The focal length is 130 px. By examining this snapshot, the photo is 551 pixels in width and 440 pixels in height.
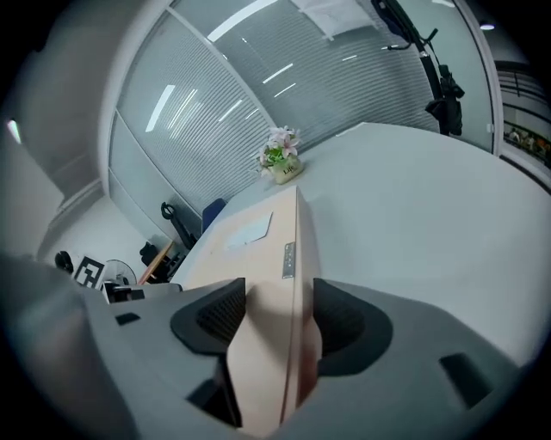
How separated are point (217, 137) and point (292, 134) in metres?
0.64

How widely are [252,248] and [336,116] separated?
0.79 metres

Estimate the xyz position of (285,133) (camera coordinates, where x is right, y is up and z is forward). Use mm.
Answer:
(25, 237, 333)

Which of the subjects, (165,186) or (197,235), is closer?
(165,186)

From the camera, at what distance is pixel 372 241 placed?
0.14 m

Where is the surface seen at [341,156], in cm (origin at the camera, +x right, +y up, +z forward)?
(20.4, 18.9, 36.3)

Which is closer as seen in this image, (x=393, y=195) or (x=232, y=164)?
(x=393, y=195)

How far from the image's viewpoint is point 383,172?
20.1cm

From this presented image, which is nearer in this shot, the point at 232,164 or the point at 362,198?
the point at 362,198

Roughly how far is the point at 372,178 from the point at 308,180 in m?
0.18

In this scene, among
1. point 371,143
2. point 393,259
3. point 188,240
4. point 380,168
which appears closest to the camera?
point 393,259

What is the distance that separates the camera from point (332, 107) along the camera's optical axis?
0.53m

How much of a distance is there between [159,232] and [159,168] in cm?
133.7

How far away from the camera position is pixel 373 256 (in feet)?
0.40

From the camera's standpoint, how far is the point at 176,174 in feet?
3.14

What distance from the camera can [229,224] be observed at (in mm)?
208

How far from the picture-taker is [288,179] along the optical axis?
456 mm

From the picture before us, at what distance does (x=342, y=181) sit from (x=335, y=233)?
14.4 centimetres

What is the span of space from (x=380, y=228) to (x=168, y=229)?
2225 mm

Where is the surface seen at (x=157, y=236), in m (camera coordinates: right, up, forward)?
(-2.119, -0.363, 1.826)

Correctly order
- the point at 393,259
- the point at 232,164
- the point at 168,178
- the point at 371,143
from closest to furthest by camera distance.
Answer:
the point at 393,259
the point at 371,143
the point at 232,164
the point at 168,178

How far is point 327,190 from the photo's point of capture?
27.3cm

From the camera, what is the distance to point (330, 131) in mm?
616
